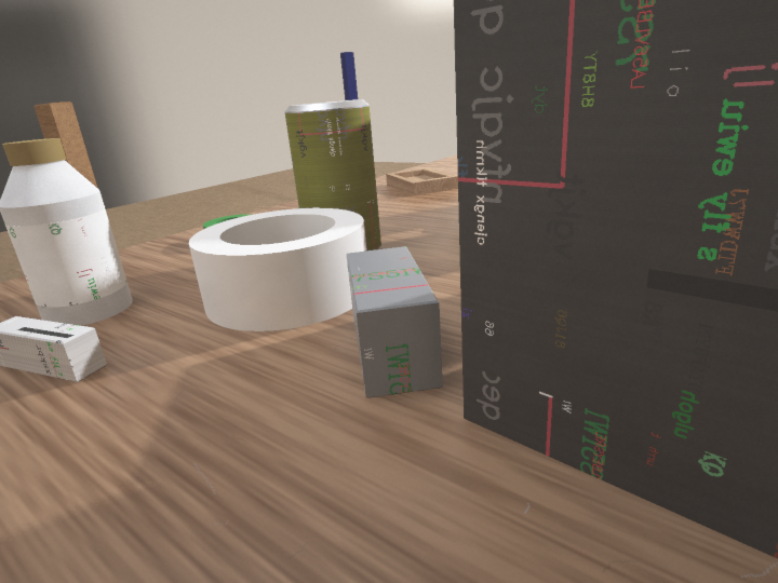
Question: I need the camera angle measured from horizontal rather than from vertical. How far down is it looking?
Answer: ~22°

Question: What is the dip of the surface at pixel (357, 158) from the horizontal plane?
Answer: ~90°

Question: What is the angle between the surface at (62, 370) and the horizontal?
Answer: ~90°

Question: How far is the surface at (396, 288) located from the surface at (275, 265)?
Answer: ~0.088 metres

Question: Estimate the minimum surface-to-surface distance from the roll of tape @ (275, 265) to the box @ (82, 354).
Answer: ~0.064 metres

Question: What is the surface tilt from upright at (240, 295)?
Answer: ~0°

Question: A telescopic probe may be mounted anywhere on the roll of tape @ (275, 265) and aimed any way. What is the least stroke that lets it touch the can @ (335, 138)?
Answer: ~0.006 metres

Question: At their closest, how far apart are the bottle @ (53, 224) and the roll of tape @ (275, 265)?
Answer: ~0.058 metres

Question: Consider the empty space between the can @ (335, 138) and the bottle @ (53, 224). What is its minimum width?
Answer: ~0.136 metres

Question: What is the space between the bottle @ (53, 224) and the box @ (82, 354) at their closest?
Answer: ~0.031 metres

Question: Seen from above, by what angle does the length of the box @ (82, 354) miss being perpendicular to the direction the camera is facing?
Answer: ~22°

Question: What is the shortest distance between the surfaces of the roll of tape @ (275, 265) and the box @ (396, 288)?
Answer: ~0.015 metres

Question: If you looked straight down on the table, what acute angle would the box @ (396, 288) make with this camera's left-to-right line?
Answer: ~82°

